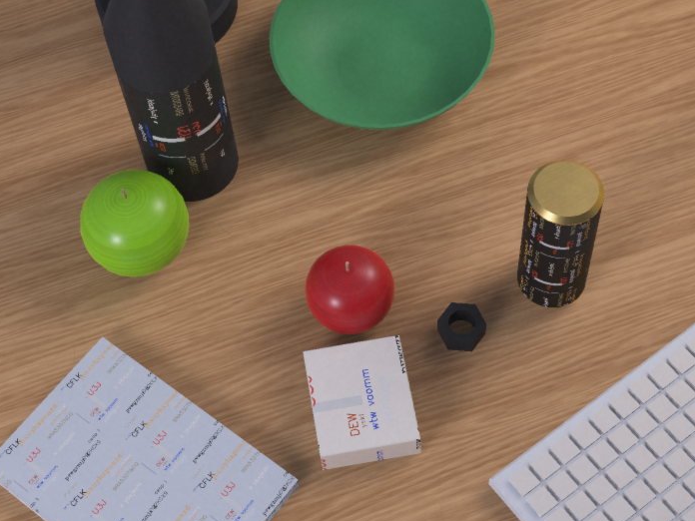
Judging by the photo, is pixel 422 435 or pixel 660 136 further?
pixel 660 136

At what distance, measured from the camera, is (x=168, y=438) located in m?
1.022

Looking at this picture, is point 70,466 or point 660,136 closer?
point 70,466

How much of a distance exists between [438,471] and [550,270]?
0.549 feet

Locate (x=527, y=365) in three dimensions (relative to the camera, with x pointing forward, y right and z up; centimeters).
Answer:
(104.8, 13.6, -7.9)

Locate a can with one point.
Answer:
[558,233]

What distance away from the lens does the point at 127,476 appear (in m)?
1.009

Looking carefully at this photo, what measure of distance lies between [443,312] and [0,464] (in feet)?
1.141

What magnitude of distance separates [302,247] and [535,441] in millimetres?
242

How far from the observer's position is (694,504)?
3.201ft

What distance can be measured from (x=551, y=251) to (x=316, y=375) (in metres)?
0.194

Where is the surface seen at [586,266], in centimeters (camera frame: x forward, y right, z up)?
(103.1, 17.7, -0.5)

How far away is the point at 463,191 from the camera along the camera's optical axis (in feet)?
3.694

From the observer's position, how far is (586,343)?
41.53 inches

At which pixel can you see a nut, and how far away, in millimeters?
[461, 314], 1062 millimeters

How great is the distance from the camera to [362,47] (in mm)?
1197

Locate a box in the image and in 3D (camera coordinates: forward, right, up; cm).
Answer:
[361, 402], at (101.0, 1.1, -10.3)

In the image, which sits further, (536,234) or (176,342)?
(176,342)

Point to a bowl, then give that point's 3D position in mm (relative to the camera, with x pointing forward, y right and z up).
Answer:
[381, 39], at (1200, 30, 191)

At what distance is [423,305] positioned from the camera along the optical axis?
1077 millimetres

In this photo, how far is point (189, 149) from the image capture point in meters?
1.068
